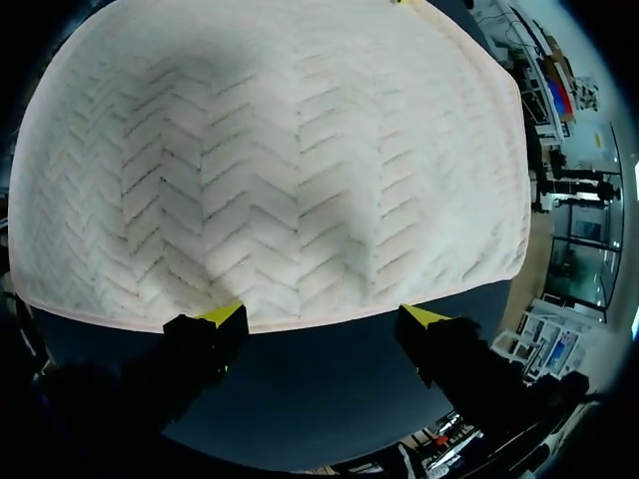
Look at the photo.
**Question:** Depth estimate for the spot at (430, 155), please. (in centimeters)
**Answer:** ~13.2 centimetres

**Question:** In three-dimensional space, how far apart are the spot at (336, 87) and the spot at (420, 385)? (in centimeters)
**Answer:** ~29.3 centimetres

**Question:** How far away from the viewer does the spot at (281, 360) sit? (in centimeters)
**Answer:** ~12.4 centimetres

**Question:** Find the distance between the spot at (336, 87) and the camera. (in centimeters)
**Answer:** ~10.7 centimetres

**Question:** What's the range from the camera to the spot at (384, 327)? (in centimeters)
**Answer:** ~14.5 centimetres

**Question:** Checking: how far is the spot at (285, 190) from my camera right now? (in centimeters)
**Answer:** ~10.8 centimetres

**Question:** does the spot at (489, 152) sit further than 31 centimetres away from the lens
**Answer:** No

